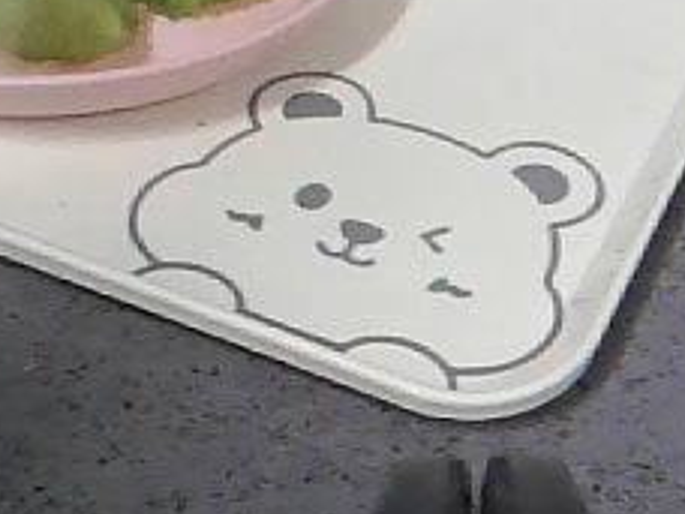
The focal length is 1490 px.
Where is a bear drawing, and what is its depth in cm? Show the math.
Position in the image: (365, 229)
Edge pixels: (190, 162), (555, 284)
Span in the image = √((555 - 190)² + (284 - 162)²) = 385 px
Physical span ≈ 10.4 cm
Distance = focal length × physical span / span in the image = 1490 × 10.4 / 385 = 40.2 cm
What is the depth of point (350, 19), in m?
0.46
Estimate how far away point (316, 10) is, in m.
0.42
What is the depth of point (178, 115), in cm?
41.4
